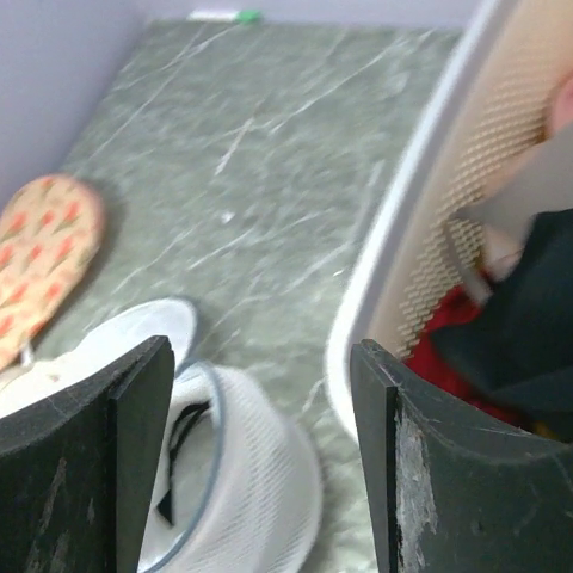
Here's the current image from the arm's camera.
- fingertip distance (the laundry bag @ <530, 38>) (cm): 29.7
